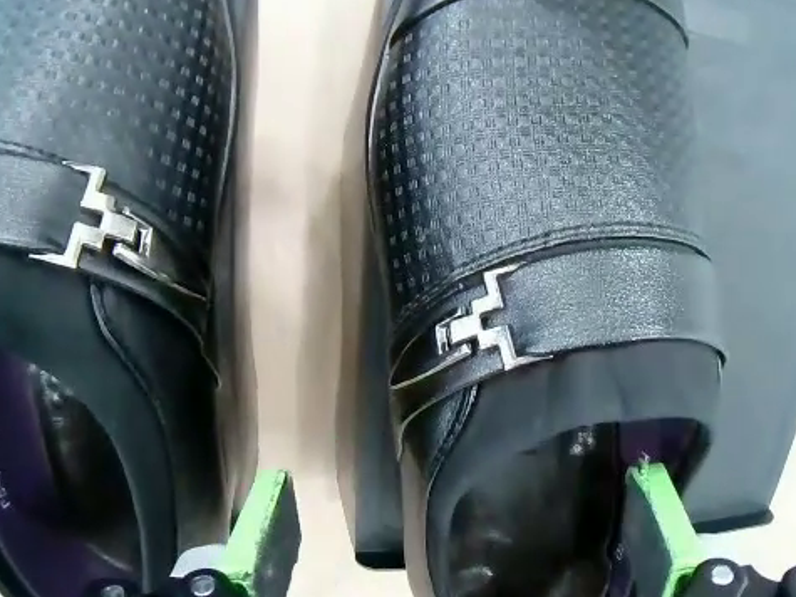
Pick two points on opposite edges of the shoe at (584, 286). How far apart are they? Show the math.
Real size ~ 8.3 cm
Edges: (389, 306), (714, 273)
Size in pixels = sqrt((714 - 389)**2 + (306 - 273)**2) = 327 px
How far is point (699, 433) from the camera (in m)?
0.134
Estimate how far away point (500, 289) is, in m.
0.134
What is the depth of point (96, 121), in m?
0.117
